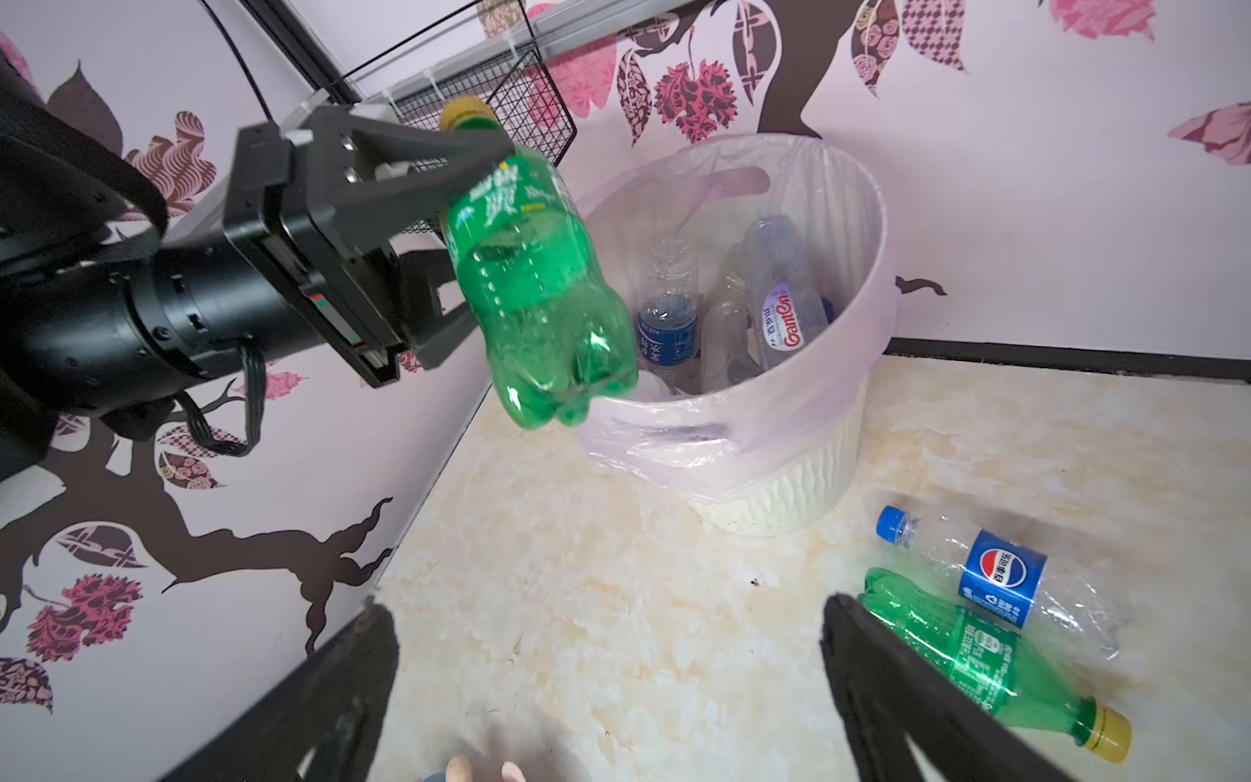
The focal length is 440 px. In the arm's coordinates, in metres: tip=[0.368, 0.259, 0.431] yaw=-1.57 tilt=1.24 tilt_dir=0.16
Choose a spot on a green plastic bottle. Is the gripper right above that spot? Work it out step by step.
Green plastic bottle: pixel (554, 318)
Going straight down, the gripper lands at: (806, 748)
Offset right in the picture: about -0.023 m
Offset up in the picture: about 0.107 m
Picture right, in the arm's axes = (cos(yaw), sin(yaw)) = (cos(-1.57), sin(-1.57)) = (0.001, -1.000)
Picture up, in the arm's axes = (-sin(yaw), cos(yaw)) = (1.000, 0.001)
Move = offset right * picture right + offset up * picture up = -0.023 * (0.001, -1.000) + 0.107 * (1.000, 0.001) = (0.107, 0.023) m
Target = tip + move = (0.368, 0.259) + (0.107, 0.023) = (0.475, 0.282) m
Length of the move = sqrt(0.107^2 + 0.023^2) = 0.109 m
Lined up (within 0.02 m)? 0.109 >= 0.02, so no
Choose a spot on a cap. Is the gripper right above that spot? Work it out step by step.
Cap: pixel (892, 517)
Going straight down, the gripper lands at: (806, 748)
Offset right in the picture: about 0.128 m
Offset up in the picture: about 0.152 m
Picture right, in the arm's axes = (cos(yaw), sin(yaw)) = (cos(-1.57), sin(-1.57)) = (0.001, -1.000)
Picture up, in the arm's axes = (-sin(yaw), cos(yaw)) = (1.000, 0.001)
Move = offset right * picture right + offset up * picture up = 0.128 * (0.001, -1.000) + 0.152 * (1.000, 0.001) = (0.152, -0.128) m
Target = tip + move = (0.368, 0.259) + (0.152, -0.128) = (0.520, 0.131) m
Length of the move = sqrt(0.152^2 + (-0.128)^2) = 0.199 m
Lined up (within 0.02 m)? 0.199 >= 0.02, so no
